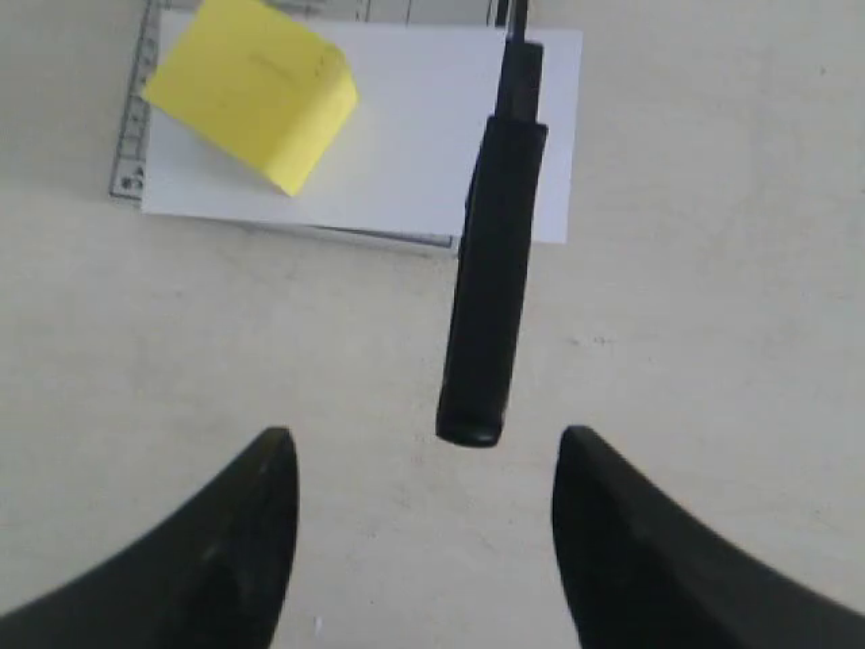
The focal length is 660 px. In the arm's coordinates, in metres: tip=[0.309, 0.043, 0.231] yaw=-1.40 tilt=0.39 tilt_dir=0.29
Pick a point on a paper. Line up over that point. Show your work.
Paper: at (248, 77)
Spot straight below the gripper: (434, 422)
Error right in the picture ≈ -0.079 m
Error up in the picture ≈ 0.122 m
Picture right, in the arm's axes = (cos(yaw), sin(yaw)) = (cos(-1.40), sin(-1.40)) = (0.170, -0.985)
Picture up, in the arm's axes = (-sin(yaw), cos(yaw)) = (0.985, 0.170)
Move = error right × picture right + error up × picture up = -0.079 × (0.170, -0.985) + 0.122 × (0.985, 0.170) = (0.107, 0.099) m
Target = tip + move = (0.309, 0.043) + (0.107, 0.099) = (0.416, 0.142) m
Distance to move = √(0.107² + 0.099²) = 0.146 m
Lined up to begin with (within 0.02 m)? 0.146 ≥ 0.02, so no
